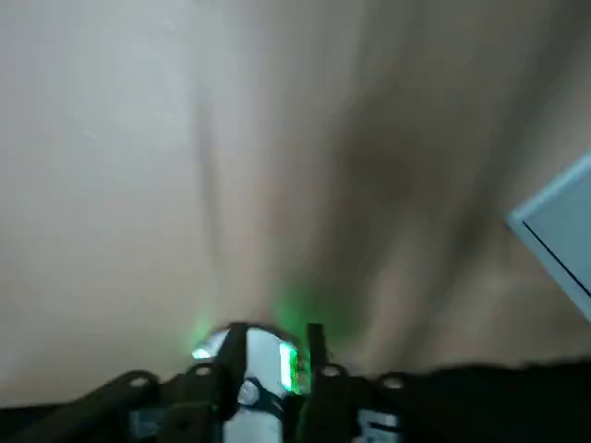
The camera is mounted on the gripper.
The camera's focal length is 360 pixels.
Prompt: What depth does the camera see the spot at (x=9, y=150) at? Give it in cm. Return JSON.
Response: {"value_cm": 40.5}

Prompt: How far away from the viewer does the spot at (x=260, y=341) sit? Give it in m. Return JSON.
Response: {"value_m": 0.644}

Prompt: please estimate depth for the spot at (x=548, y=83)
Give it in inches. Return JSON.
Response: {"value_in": 16.1}

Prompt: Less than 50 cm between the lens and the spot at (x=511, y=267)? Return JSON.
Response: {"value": false}

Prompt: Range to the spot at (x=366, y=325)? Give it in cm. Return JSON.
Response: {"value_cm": 67.5}

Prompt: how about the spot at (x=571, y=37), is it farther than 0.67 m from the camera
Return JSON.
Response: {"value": false}

